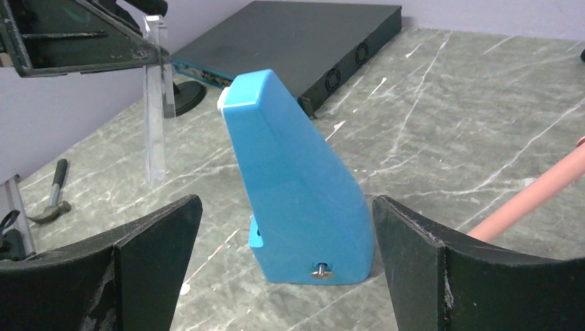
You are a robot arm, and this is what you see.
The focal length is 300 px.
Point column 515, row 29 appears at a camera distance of 45.4cm.
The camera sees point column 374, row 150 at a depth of 38.4cm.
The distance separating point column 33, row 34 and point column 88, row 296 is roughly 21.1cm.
